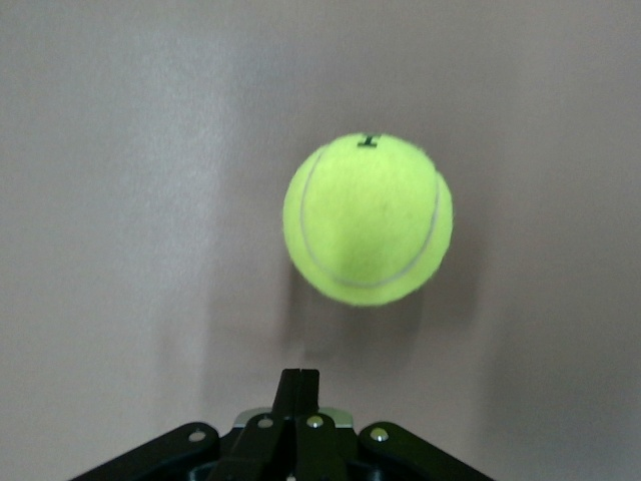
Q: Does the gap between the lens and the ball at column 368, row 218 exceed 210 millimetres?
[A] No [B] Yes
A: A
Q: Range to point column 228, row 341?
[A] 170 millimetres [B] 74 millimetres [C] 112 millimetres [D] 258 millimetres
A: A
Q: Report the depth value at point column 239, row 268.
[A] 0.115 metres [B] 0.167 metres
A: B
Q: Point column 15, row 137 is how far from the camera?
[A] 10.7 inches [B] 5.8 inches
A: B
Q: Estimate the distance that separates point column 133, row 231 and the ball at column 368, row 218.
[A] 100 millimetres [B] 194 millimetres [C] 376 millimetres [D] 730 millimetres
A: A
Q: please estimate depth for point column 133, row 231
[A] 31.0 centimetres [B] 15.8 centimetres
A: B
